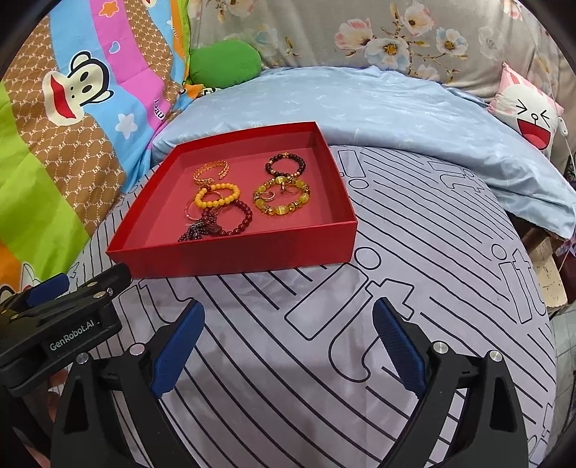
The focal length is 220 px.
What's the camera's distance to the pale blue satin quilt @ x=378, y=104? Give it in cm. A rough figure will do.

42

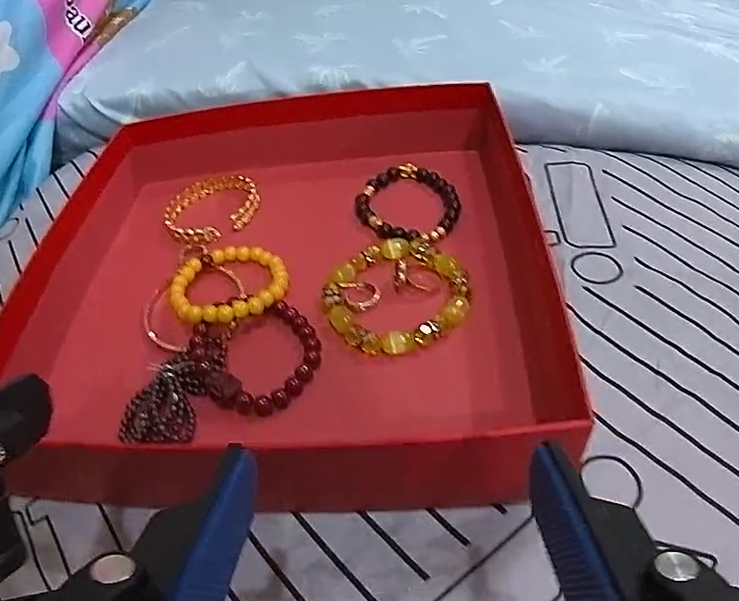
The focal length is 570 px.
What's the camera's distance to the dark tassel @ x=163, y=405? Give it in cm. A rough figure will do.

23

